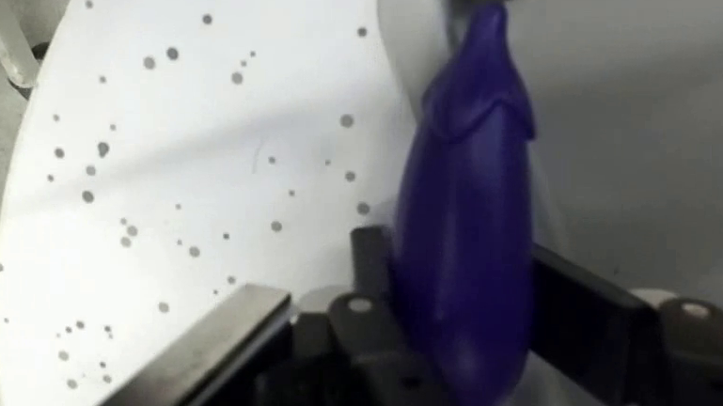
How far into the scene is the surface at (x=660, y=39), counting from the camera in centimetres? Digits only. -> 19.8
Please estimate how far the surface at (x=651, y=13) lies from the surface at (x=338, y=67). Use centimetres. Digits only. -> 9.7
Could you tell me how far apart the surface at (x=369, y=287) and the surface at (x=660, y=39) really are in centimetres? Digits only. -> 12.1
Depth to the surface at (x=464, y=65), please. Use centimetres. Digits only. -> 13.4
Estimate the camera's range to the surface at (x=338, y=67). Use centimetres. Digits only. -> 15.6
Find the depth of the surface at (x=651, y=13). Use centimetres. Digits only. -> 19.6
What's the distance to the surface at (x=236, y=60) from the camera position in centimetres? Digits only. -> 16.0
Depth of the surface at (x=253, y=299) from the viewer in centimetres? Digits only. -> 12.4
